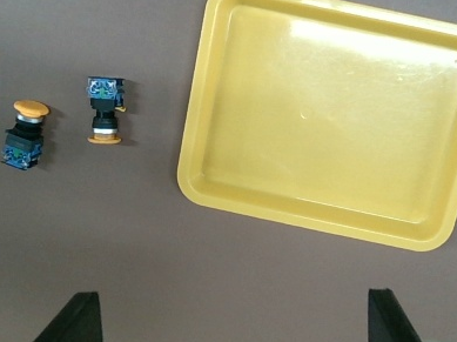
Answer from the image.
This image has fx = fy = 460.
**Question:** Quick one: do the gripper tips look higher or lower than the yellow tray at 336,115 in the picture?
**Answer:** Lower

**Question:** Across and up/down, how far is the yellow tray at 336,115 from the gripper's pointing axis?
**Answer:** Right 0.100 m, then up 0.035 m

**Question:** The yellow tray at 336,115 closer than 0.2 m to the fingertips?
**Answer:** No

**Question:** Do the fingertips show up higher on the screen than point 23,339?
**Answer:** Yes

